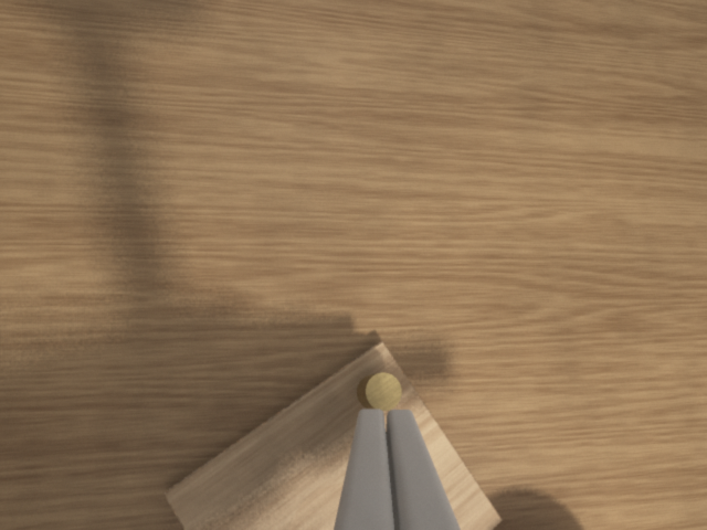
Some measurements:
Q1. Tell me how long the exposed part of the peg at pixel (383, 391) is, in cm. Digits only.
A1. 1.5

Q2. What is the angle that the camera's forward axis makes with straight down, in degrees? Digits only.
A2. 19

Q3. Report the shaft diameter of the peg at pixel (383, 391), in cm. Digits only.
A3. 1.2

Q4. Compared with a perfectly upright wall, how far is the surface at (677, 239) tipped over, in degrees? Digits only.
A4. 90

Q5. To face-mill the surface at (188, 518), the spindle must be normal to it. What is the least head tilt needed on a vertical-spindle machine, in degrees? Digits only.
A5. 0

